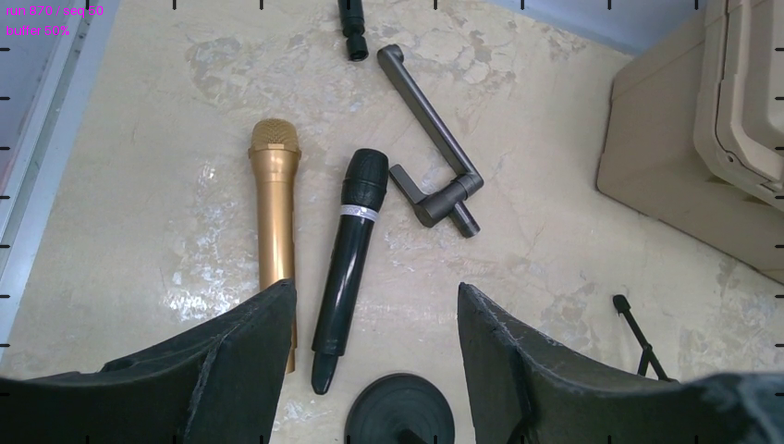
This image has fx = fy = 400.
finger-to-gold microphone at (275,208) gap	24 cm.
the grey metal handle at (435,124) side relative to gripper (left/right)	Right.
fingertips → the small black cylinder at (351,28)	38 cm.
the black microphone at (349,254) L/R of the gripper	Left.
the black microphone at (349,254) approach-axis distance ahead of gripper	15 cm.
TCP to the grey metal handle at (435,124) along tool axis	30 cm.
